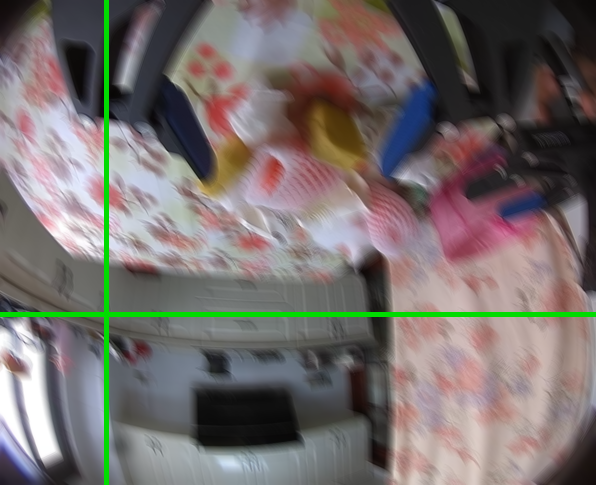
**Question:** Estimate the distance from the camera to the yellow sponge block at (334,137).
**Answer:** roughly 6.9 inches

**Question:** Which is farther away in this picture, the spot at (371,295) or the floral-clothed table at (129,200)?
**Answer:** the spot at (371,295)

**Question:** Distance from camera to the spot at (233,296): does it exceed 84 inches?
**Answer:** no

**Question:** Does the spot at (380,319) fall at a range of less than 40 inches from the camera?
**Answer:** no

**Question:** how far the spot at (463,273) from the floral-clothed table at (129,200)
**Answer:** roughly 30.5 inches

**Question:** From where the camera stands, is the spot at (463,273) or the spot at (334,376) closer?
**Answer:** the spot at (463,273)

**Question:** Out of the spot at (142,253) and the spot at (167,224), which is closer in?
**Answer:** the spot at (167,224)

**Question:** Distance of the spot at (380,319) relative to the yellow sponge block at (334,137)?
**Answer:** roughly 92.6 inches

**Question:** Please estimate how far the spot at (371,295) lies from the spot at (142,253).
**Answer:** roughly 90.3 inches

